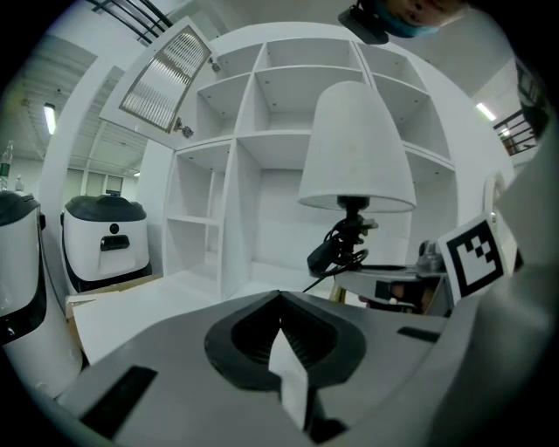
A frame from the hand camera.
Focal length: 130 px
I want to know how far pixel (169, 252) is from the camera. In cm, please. 42.1cm
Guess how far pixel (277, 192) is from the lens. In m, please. 0.561m
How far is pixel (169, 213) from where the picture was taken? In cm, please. 40.7cm
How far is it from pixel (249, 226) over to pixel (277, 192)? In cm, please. 19.2cm
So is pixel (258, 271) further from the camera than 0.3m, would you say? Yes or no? yes
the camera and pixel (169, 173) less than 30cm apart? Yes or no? no
